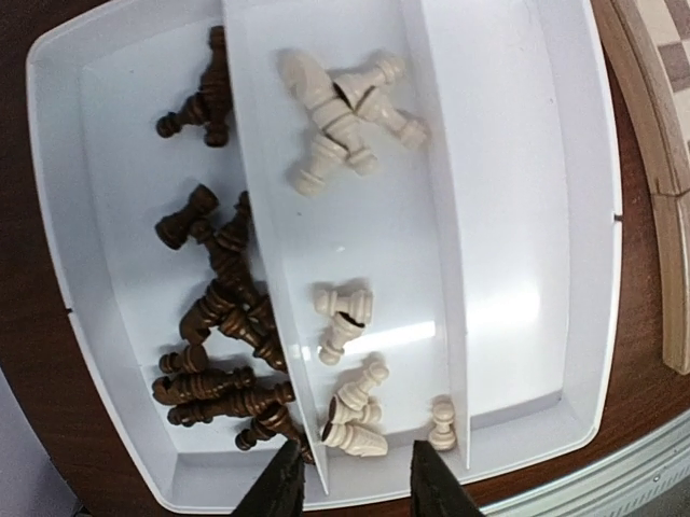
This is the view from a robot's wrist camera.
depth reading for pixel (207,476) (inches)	7
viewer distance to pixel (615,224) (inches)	6
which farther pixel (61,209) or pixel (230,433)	pixel (230,433)
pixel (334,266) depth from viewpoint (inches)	7
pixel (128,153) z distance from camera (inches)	6
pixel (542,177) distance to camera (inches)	7
